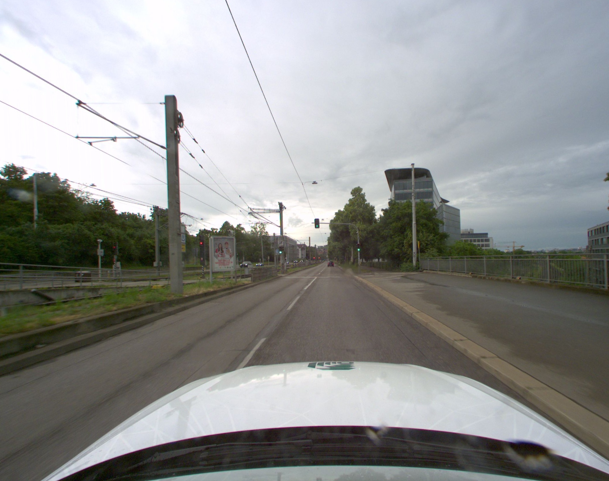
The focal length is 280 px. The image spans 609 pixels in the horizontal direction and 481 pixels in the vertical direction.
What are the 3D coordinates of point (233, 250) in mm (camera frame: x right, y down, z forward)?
(-3884, 565, 16127)

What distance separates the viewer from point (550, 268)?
35.1ft

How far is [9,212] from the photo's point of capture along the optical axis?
4382 cm

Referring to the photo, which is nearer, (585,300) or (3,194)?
(585,300)

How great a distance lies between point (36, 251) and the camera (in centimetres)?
3010

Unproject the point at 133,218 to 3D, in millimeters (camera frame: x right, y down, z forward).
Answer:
(-43793, -5450, 77316)

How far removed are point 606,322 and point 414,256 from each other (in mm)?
23239

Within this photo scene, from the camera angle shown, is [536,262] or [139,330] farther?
[536,262]

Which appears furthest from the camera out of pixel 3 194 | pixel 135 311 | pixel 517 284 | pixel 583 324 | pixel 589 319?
pixel 3 194

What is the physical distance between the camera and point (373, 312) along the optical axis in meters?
7.59

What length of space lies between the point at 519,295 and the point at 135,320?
38.1 feet

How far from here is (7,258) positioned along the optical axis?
27.8 m

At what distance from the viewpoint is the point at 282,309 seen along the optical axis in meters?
8.33

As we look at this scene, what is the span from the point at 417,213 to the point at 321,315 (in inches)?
1121

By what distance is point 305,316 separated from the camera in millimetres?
7370

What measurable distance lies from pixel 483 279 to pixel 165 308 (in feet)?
51.6

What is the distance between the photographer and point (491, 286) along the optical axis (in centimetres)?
1185

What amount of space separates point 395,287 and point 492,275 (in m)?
9.41

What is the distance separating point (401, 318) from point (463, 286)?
7.42 metres

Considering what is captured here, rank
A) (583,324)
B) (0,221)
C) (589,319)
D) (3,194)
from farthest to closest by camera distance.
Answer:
(3,194) → (0,221) → (589,319) → (583,324)

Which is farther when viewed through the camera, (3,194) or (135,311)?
(3,194)

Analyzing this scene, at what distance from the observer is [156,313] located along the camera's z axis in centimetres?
794

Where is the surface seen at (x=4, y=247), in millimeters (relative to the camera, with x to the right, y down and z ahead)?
(-27243, 695, 28126)
